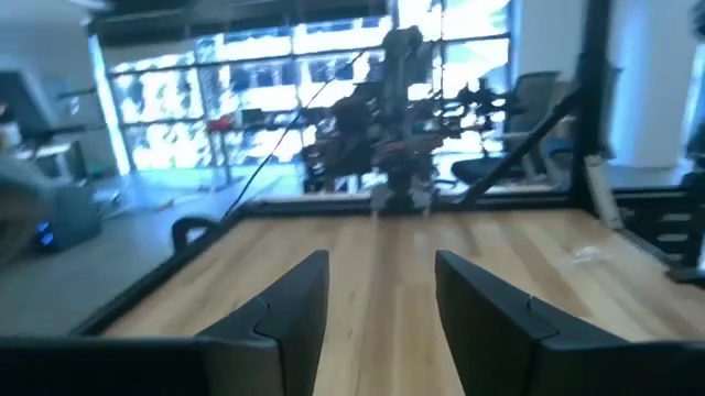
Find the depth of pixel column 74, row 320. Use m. 2.057
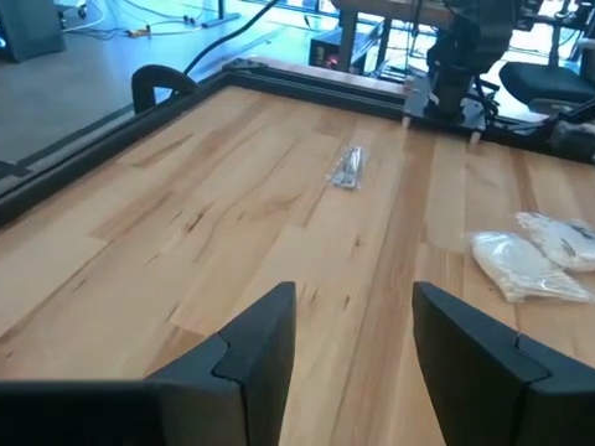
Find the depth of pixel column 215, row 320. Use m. 0.305
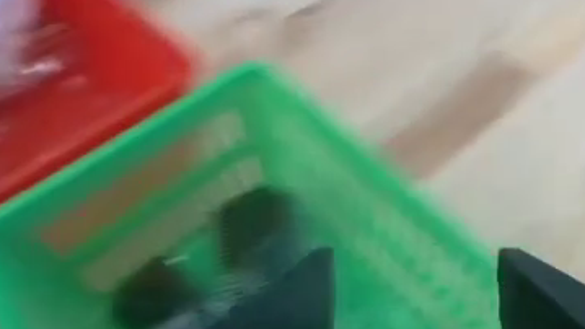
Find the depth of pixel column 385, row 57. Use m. 0.275
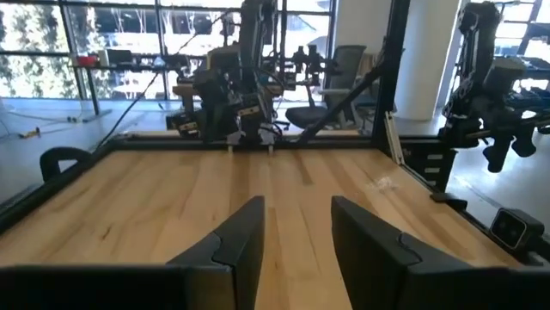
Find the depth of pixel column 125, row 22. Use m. 3.985
